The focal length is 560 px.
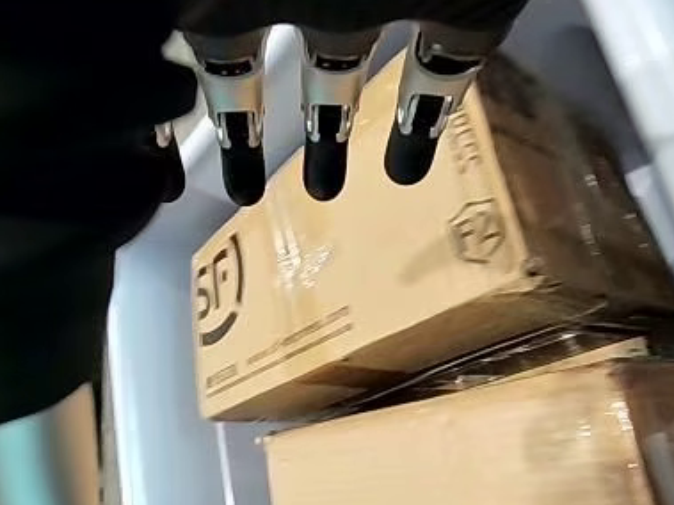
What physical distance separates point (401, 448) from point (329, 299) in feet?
0.274

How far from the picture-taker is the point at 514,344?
0.287 m

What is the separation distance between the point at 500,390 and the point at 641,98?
0.140 m

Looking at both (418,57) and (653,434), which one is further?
(653,434)

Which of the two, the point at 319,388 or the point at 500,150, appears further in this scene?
the point at 319,388

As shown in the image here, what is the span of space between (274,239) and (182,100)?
266 mm

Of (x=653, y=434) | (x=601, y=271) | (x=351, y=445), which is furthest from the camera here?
(x=351, y=445)

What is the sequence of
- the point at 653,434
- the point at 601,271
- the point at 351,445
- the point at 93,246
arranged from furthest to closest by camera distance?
the point at 351,445
the point at 601,271
the point at 653,434
the point at 93,246

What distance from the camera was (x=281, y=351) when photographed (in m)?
0.310

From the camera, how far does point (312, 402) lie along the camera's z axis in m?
0.362

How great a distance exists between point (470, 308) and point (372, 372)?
0.094 metres

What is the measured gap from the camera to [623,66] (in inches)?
5.93

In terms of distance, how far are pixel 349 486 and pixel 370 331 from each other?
10.3 cm

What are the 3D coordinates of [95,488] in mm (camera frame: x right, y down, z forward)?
(-32, 31, 70)

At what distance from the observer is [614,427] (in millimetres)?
212

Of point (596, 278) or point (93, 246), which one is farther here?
point (596, 278)

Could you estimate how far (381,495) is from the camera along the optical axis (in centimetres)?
28.7

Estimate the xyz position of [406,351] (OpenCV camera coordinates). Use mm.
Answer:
(34, 49, 276)

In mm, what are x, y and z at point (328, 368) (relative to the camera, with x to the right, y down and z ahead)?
(-5, 61, 290)

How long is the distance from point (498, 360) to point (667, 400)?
90 mm

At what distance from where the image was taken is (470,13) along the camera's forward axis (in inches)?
3.28

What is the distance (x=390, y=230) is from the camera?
25.8 cm

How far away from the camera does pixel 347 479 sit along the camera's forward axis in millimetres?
306
